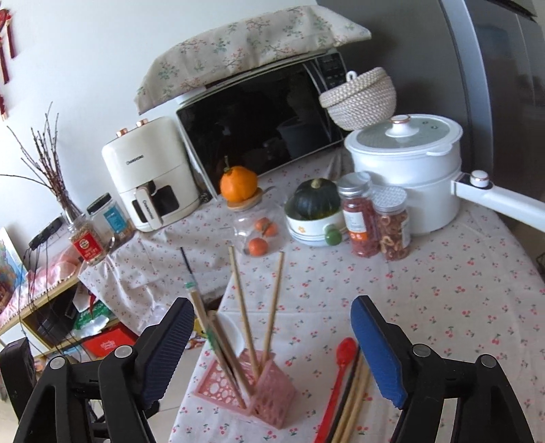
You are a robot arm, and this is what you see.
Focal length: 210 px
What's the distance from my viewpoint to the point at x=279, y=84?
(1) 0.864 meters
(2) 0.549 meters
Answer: (2)
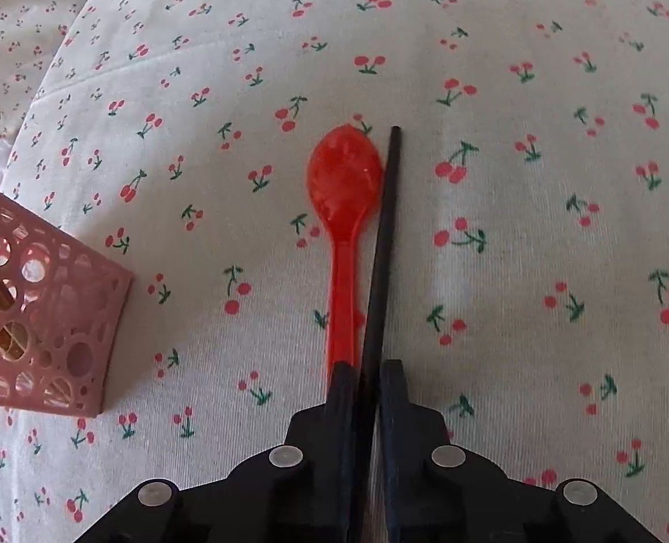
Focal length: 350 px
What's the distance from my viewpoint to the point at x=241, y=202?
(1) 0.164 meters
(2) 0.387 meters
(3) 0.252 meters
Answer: (1)
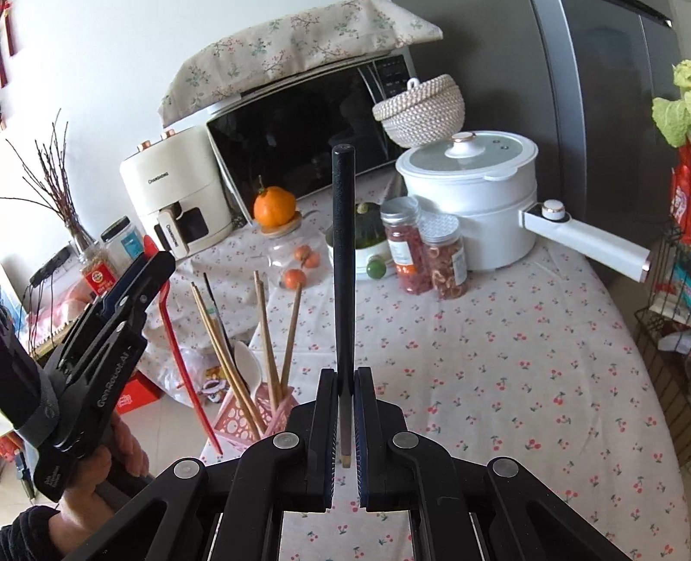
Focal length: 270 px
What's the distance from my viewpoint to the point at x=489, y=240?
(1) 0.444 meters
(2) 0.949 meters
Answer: (1)
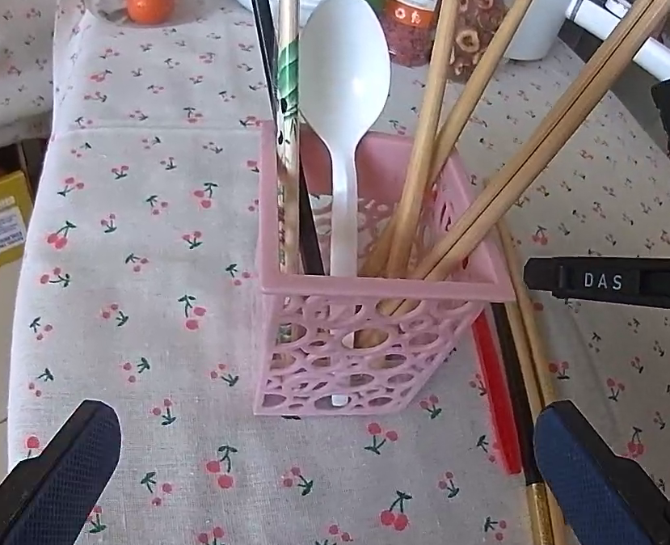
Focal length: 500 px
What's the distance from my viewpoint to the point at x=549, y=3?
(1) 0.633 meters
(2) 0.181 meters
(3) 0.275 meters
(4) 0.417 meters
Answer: (4)
